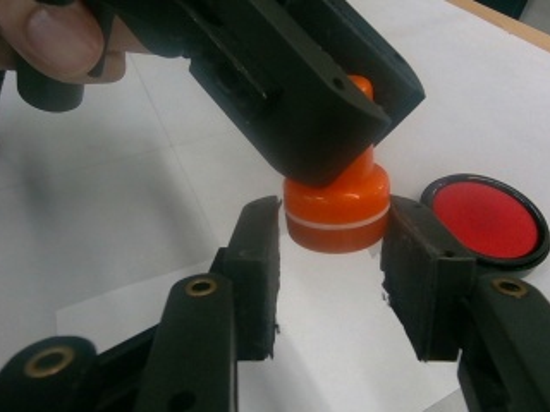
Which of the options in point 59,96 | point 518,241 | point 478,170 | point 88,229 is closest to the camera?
point 59,96

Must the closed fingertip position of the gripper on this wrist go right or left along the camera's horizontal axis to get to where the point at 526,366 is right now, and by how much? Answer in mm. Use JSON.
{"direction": "right", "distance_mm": 19}

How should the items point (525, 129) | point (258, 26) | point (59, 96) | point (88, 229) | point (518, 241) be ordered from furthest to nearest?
point (525, 129) > point (88, 229) > point (518, 241) > point (59, 96) > point (258, 26)

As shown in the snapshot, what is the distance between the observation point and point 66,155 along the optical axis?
0.808 feet

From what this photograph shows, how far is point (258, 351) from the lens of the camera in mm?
78

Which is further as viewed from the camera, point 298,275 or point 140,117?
point 140,117

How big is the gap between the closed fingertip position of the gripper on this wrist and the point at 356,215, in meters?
0.03

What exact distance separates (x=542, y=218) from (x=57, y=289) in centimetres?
24.9

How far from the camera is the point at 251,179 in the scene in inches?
9.12

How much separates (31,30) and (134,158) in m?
0.16

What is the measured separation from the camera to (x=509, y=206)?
200 millimetres

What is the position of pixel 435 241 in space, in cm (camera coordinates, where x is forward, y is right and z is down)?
(7.4, 3.3, 0.7)

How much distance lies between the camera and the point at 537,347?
5.3 cm

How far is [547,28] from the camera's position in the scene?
1439 mm

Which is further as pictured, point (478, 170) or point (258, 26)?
point (478, 170)

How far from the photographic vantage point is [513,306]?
0.203 feet

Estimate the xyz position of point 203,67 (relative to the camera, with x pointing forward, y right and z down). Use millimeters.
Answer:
(76, -14, -28)

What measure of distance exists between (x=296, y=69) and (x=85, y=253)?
0.555 ft

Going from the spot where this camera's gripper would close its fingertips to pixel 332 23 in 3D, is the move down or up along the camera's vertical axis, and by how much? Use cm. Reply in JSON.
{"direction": "up", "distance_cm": 5.1}

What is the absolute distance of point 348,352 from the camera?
0.16 m

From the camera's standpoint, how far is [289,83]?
0.227ft

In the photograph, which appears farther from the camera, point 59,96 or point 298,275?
point 298,275

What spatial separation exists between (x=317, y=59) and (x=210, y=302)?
48 mm

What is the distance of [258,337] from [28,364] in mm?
39

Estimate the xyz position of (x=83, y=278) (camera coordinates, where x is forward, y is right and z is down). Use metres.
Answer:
(0.184, -0.092, 0.035)

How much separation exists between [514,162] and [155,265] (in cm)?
23.8

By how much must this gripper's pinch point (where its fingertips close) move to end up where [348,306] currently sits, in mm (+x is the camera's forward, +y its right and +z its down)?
(62, 19, 39)
